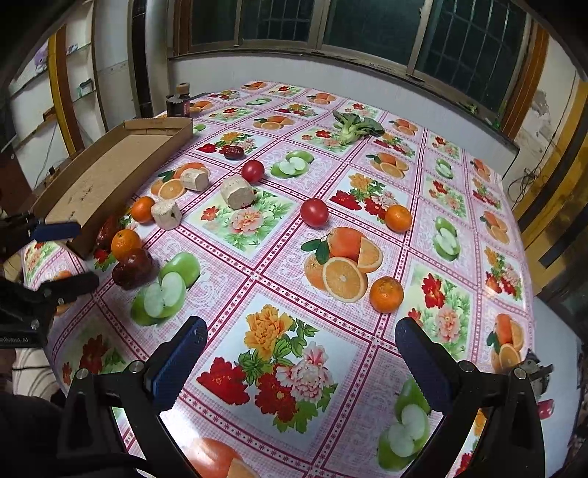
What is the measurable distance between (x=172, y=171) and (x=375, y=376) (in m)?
0.366

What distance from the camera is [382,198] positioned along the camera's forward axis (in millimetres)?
281

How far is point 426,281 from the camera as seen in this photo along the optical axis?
0.697ft

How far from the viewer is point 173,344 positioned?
0.244 ft

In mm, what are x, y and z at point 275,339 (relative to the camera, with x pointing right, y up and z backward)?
(-20, -70, -172)

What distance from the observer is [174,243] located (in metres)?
0.218

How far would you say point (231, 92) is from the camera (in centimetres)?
52.7

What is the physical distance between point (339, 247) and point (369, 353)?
0.358 feet

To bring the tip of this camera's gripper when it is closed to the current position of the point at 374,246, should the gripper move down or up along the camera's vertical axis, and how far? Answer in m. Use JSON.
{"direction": "up", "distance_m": 0.043}

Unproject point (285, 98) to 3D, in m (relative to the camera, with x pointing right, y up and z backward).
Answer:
(-0.038, 0.408, -0.498)

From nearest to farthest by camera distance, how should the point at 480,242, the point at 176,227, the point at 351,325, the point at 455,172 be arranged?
the point at 351,325, the point at 176,227, the point at 480,242, the point at 455,172

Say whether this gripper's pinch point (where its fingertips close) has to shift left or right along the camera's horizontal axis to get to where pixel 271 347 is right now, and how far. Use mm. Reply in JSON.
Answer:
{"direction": "left", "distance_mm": 24}

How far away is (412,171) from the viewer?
1.087 feet

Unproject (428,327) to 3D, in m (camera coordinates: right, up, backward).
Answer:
(0.123, -0.072, -0.183)

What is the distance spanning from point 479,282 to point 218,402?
305mm

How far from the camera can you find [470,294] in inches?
8.07

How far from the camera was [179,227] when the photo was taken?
0.231 m

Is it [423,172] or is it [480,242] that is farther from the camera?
[423,172]

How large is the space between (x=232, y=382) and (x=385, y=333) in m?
0.134

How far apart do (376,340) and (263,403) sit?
4.18 inches

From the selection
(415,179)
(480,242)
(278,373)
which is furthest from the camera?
(415,179)

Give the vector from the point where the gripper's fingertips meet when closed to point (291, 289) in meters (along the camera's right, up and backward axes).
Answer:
(-0.009, 0.003, -0.070)

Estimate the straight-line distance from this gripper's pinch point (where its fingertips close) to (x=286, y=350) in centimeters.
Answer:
5.8

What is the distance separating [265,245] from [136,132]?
1.446 feet

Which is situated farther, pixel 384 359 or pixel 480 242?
pixel 480 242

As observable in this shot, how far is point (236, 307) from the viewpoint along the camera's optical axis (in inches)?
7.30
